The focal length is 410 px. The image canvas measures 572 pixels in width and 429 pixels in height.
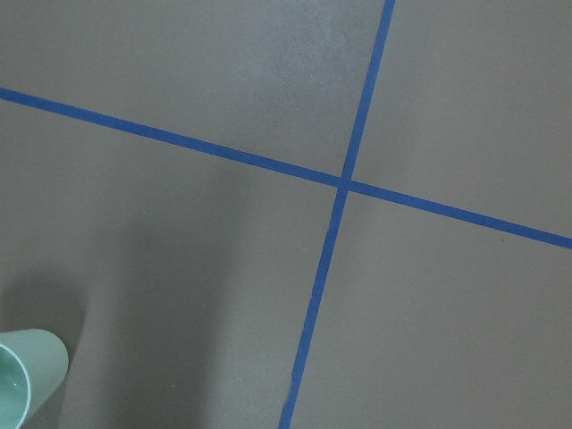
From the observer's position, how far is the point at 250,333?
1.214 feet

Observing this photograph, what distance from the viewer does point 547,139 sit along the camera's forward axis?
40.2 centimetres

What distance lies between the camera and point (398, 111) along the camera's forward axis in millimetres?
393

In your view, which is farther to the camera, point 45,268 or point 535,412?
point 535,412

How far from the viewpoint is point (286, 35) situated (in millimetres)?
391

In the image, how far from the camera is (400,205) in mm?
388

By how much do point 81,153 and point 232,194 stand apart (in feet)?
0.459

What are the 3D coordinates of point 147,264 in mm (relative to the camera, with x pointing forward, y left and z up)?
(368, 123, -46)

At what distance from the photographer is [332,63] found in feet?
1.286

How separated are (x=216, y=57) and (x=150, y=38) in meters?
0.063

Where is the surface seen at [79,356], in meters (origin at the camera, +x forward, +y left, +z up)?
(0.358, 0.180, -0.125)

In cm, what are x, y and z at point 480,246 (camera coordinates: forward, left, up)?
(39.0, -18.4, -3.2)

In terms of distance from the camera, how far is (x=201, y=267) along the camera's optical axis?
1.217 ft

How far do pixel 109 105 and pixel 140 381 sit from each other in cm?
24.7

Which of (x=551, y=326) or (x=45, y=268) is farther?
(x=551, y=326)

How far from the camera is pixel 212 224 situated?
374 millimetres

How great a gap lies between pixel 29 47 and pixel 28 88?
38 millimetres

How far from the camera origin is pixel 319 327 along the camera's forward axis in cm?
37.5

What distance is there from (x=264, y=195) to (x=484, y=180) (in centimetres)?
21.2

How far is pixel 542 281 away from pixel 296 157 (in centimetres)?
26.2

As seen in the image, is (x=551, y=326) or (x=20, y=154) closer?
(x=20, y=154)
